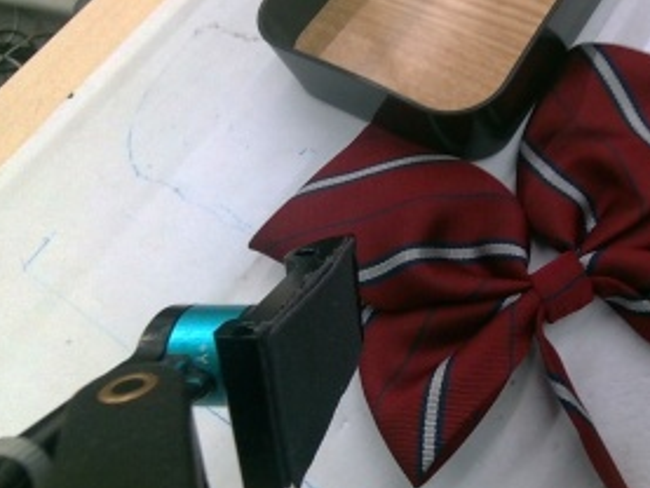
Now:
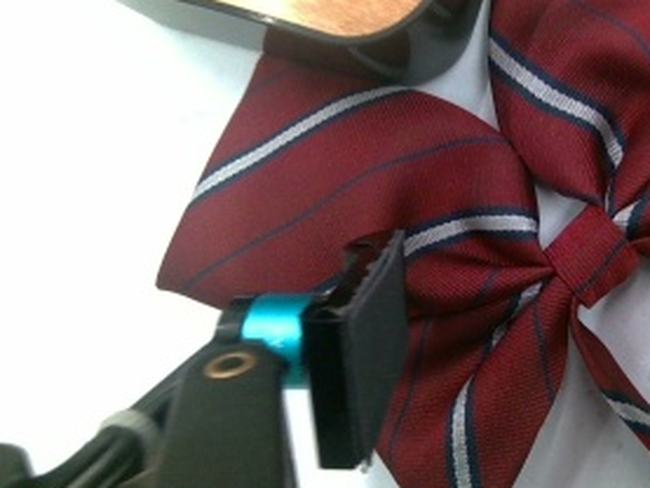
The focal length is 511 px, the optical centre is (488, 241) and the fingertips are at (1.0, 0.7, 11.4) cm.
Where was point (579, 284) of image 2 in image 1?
[548, 297]
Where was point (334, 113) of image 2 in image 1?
[406, 163]
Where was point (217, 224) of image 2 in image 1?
[305, 213]
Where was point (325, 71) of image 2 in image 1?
[408, 139]
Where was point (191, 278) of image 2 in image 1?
[273, 244]
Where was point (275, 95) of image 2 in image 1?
[371, 146]
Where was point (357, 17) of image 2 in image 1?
[440, 102]
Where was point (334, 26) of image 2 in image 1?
[424, 103]
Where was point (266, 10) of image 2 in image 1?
[388, 86]
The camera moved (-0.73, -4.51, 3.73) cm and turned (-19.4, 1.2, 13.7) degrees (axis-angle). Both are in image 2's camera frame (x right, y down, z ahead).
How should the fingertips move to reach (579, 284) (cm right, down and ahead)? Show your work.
Match in image 1: (548, 297)
Lens distortion: small
With the camera's turn undone = (548, 297) rotated by (19.4, -1.2, -13.7) degrees = (529, 108)
Disparity in y = 108 - 284 = -176 px
Pixels from centre = 108 - 241 = -133 px
Depth = (focal length × move down - pixels from centre × move ahead) / disparity = (511 × (-4.51) - (-133) × 3.73) / (-176) = (-2304.61 - (-496.09)) / (-176) = -1808.52 / (-176) = 10.3 cm
Right of the camera = (x - centre x) × depth / focal length = (579 - 488) × 10.3 / 511 = 1.8 cm
Down from the camera = (y - centre y) × depth / focal length = (284 - 241) × 10.3 / 511 = 0.9 cm
From the fingertips = (right, down, depth) - fingertips = (1.8, 0.9, 10.3) - (1.0, 0.7, 11.4) = (0.8, 0.2, -1.1) cm
If I closed now, would that point be between the fingertips? yes
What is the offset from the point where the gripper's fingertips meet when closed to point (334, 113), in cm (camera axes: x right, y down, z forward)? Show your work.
Match in image 1: (406, 163)
Lens distortion: small
With the camera's turn undone = (406, 163) rotated by (19.4, -1.2, -13.7) degrees = (345, -3)
Disparity in y = -3 - 113 = -116 px
Pixels from centre = -3 - 241 = -244 px
Depth = (focal length × move down - pixels from centre × move ahead) / disparity = (511 × (-4.51) - (-244) × 3.73) / (-116) = (-2304.61 - (-910.12)) / (-116) = -1394.49 / (-116) = 12.0 cm
Right of the camera = (x - centre x) × depth / focal length = (334 - 488) × 12.0 / 511 = -3.6 cm
Down from the camera = (y - centre y) × depth / focal length = (113 - 241) × 12.0 / 511 = -3.0 cm
From the fingertips = (right, down, depth) - fingertips = (-3.6, -3.0, 12.0) - (1.0, 0.7, 11.4) = (-4.6, -3.7, 0.6) cm
If I closed now, would that point be between the fingertips? no
